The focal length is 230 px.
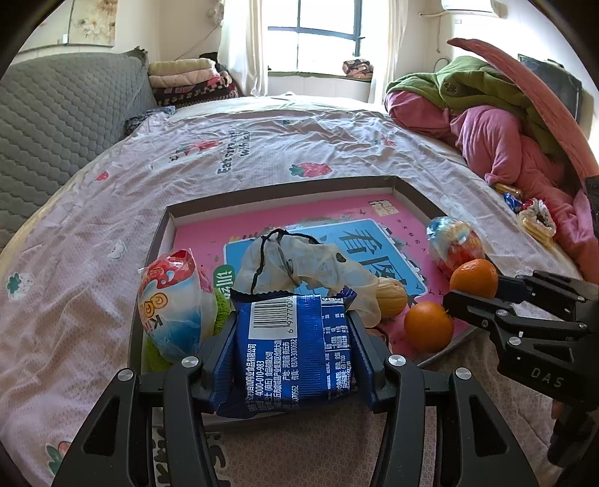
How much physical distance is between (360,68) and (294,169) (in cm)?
283.4

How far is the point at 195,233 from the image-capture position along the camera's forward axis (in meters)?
0.240

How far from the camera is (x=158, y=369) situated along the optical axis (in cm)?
11.3

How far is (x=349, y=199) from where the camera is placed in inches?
11.33

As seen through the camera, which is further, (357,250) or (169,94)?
(169,94)

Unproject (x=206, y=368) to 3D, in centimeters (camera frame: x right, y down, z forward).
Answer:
(-3.2, 4.0, 7.1)

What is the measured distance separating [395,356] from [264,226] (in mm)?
200

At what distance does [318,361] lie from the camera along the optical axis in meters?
0.088

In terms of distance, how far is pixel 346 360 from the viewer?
88mm

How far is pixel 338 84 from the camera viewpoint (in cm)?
220.5

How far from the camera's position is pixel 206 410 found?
0.201 feet

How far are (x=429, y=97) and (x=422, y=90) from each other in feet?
0.176

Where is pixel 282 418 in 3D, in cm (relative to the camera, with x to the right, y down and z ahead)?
(-0.8, 9.6, 11.4)

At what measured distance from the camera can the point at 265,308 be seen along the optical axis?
0.105 meters

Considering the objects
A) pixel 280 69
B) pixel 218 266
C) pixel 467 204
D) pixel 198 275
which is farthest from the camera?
pixel 280 69

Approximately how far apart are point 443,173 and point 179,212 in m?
0.493

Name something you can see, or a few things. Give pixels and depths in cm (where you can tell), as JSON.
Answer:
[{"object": "grey headboard", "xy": [67, 112]}, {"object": "red-and-white snack bag", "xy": [537, 220]}, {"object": "dark-rimmed tray", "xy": [285, 187], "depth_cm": 26.6}, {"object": "blue snack packet", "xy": [288, 348], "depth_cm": 9.2}, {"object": "strawberry-print bedsheet", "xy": [262, 150], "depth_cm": 42.0}]

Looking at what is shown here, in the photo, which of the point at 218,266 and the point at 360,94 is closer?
the point at 218,266
